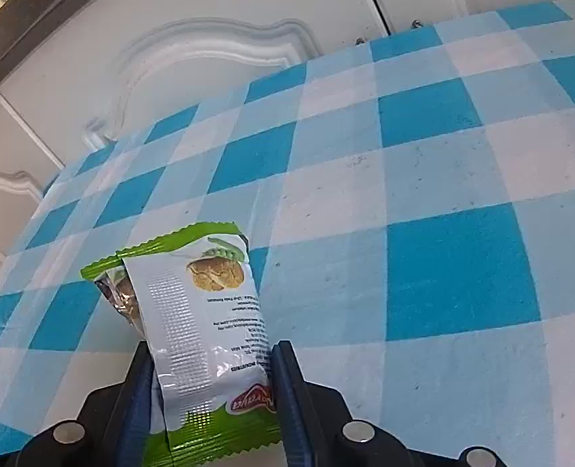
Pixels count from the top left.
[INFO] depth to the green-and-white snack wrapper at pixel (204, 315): 11 centimeters
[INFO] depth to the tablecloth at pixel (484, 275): 14 centimeters
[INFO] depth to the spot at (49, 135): 43 centimeters
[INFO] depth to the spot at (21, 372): 21 centimeters
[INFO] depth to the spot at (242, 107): 33 centimeters
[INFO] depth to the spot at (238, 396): 11 centimeters
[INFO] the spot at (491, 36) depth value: 25 centimeters
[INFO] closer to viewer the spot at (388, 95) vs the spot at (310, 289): the spot at (310, 289)
